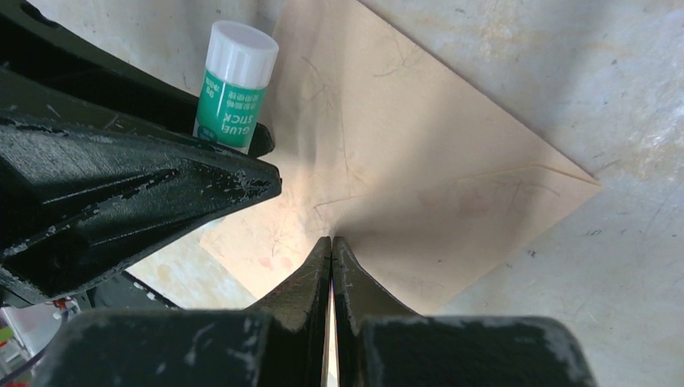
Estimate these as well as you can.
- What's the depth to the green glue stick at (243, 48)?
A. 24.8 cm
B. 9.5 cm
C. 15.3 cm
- B.
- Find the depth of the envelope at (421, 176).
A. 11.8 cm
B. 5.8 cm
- A.
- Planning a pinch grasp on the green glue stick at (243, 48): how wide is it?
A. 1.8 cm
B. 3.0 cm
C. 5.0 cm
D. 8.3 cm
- A.
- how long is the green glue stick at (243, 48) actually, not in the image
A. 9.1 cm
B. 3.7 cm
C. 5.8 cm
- B.
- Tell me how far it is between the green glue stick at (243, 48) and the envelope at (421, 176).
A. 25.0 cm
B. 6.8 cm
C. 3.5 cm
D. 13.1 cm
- B.
